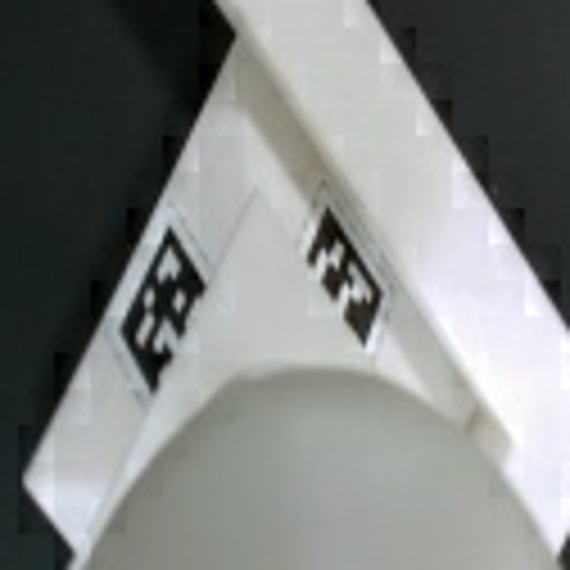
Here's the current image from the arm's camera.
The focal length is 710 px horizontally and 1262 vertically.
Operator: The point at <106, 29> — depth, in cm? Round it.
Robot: Roughly 19cm.
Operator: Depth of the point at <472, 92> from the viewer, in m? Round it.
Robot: Roughly 0.20m.
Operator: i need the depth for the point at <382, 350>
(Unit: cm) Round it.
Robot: Roughly 18cm.
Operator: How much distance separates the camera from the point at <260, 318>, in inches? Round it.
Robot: Roughly 5in.
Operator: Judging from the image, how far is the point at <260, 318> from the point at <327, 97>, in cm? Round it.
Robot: Roughly 4cm.
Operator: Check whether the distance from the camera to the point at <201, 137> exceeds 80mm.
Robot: Yes.
